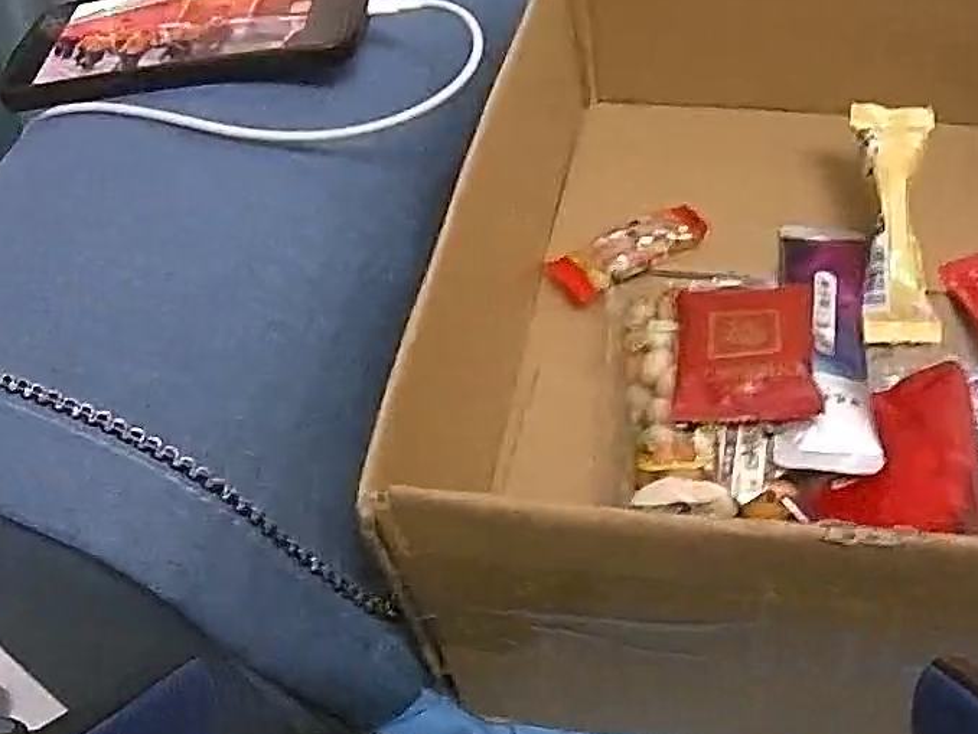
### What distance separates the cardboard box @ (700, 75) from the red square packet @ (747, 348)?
approx. 0.212 m

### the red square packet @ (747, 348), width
approx. 0.051 m

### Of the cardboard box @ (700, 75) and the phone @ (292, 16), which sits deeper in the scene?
the cardboard box

